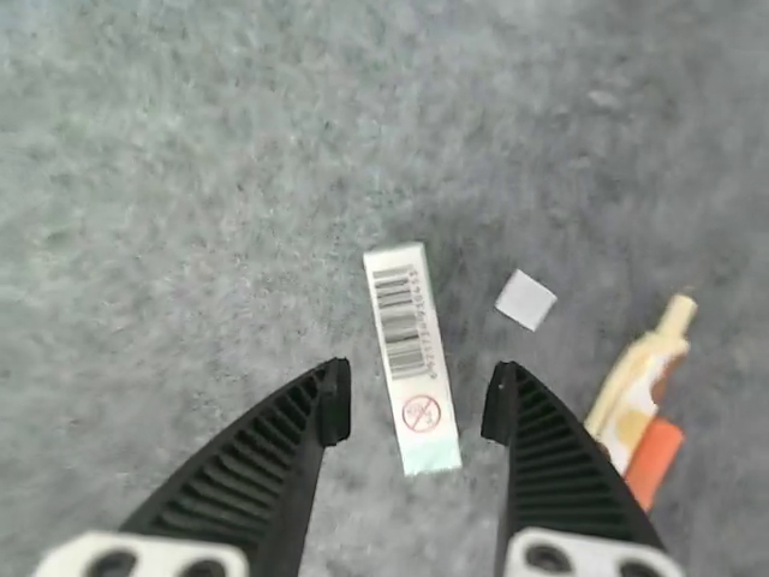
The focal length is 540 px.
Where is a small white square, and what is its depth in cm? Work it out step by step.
Location: (525, 299)
Edges: (504, 287), (546, 315)
Apparent size = sqrt((546 - 504)^2 + (315 - 287)^2) = 50 px
Real size: about 1.4 cm
Distance from the camera = focal length * real size / apparent size = 540 * 1.4 / 50 = 15.1 cm
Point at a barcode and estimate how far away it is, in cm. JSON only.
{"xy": [409, 348], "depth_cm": 13.9}
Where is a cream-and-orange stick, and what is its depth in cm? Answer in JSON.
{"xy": [638, 402], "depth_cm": 14.5}
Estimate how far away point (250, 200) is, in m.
0.152
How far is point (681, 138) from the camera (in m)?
0.143
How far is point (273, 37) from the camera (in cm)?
14.6
